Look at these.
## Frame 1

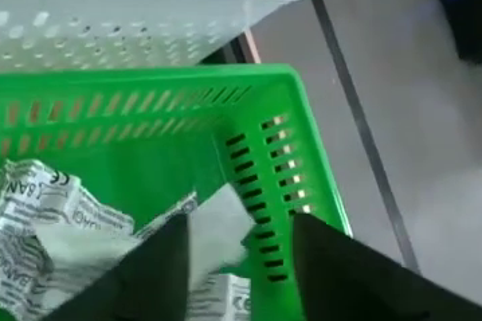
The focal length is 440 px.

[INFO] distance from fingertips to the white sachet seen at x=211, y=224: 0.07 m.
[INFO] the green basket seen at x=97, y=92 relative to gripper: Left by 0.05 m, up by 0.02 m, forward by 0.05 m.
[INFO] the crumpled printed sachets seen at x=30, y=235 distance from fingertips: 0.09 m.
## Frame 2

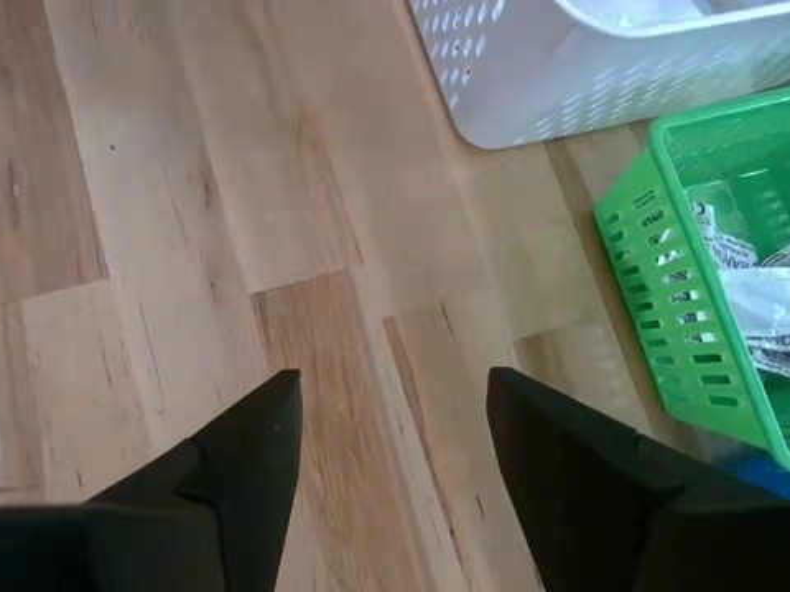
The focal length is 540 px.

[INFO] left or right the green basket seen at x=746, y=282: Right.
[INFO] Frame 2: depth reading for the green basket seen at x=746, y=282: 0.20 m.
